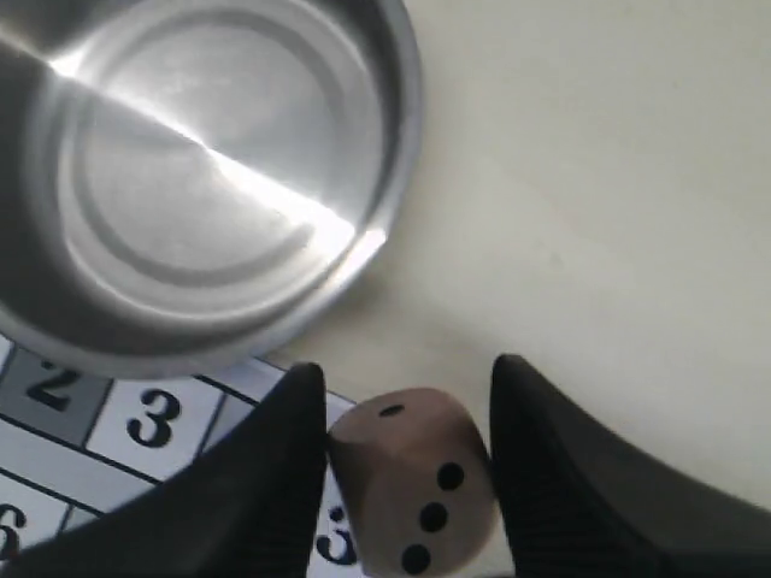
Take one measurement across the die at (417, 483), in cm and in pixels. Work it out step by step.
Physical size ≈ 2.8 cm
Edges: (346, 505), (489, 462)
Apparent size = √((489 − 346)² + (505 − 462)²) = 149 px
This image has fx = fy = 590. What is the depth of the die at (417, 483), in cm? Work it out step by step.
Depth = focal length × physical size ÷ apparent size = 590 × 2.8 ÷ 149 = 11.1 cm
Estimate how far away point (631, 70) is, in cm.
22.9
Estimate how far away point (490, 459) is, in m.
0.115
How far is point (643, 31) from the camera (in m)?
0.230
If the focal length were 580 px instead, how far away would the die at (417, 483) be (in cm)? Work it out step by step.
Depth = focal length × physical size ÷ apparent size = 580 × 2.8 ÷ 149 = 10.9 cm
